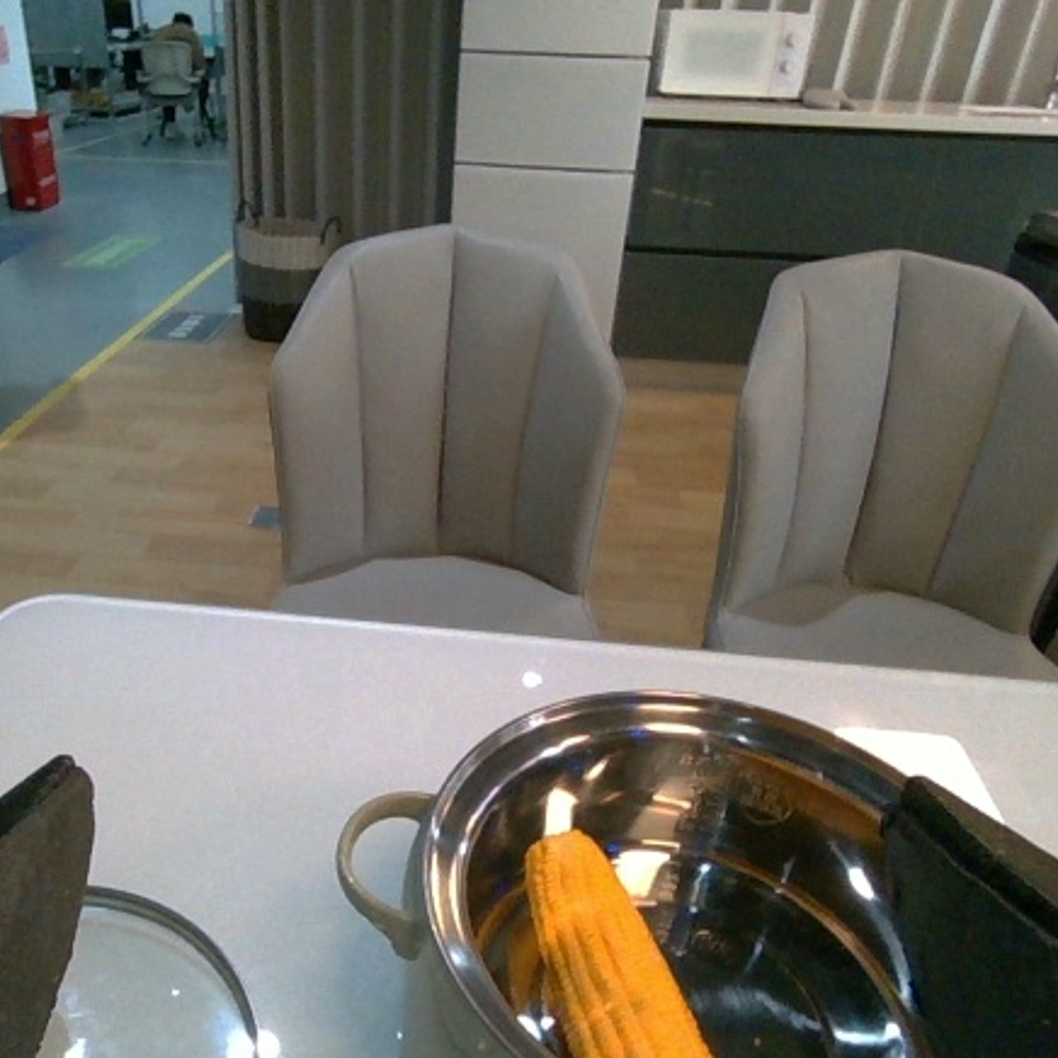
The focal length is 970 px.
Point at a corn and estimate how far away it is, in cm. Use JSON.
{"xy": [632, 1032], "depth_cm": 36.5}
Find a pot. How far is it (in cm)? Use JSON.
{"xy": [741, 814], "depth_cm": 46.5}
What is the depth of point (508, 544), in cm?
147.1
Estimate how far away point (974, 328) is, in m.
1.277
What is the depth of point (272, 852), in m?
0.590
